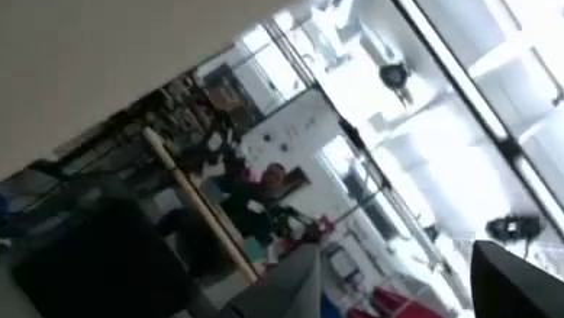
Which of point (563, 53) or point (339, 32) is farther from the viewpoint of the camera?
point (339, 32)

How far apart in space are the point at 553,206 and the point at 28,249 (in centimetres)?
254.0

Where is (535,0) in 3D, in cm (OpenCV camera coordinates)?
(142.7, -89.4, 253.1)

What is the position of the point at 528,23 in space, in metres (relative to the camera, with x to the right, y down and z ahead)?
(1.463, -0.805, 2.673)

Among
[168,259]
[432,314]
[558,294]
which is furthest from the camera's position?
[432,314]

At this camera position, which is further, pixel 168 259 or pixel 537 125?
pixel 537 125

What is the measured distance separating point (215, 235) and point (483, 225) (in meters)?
2.829

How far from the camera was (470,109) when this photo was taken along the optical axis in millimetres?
2358

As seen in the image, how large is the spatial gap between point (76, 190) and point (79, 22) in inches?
101.92

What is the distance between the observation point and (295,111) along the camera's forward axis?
4207 millimetres

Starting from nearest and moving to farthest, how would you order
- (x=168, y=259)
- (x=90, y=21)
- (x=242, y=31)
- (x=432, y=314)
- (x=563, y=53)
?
(x=90, y=21), (x=242, y=31), (x=168, y=259), (x=563, y=53), (x=432, y=314)

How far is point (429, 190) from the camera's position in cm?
449.7

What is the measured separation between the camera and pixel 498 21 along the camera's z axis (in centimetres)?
277.8

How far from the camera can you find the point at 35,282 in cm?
217.2

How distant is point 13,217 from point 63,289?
0.517 metres

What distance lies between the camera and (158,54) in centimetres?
25.5

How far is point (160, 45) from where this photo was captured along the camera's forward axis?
0.250 meters

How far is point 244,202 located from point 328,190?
1.300 metres

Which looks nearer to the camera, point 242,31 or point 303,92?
point 242,31

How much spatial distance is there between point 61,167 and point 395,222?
2.862m

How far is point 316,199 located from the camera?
421.3 centimetres

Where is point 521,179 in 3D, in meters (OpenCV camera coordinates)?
(1.239, 0.103, 2.312)

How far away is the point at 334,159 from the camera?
13.985ft
